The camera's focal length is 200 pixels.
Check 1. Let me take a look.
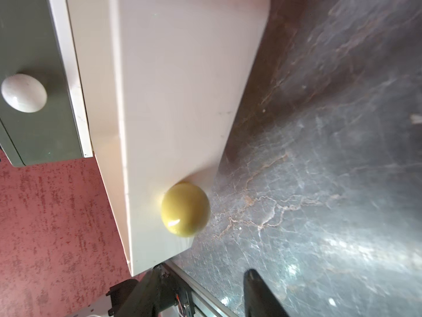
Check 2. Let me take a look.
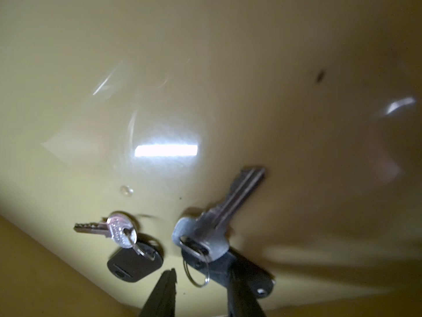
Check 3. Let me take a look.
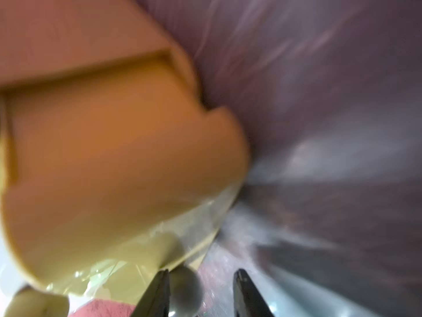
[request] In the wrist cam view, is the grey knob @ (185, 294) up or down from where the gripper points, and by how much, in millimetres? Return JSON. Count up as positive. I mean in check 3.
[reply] {"up_mm": -6}
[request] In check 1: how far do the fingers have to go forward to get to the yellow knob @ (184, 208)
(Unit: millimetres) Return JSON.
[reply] {"answer_mm": 20}
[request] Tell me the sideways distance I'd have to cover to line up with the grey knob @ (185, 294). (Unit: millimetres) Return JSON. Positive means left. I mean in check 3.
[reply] {"left_mm": 7}
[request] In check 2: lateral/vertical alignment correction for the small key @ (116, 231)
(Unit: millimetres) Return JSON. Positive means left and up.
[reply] {"left_mm": 43, "up_mm": 16}
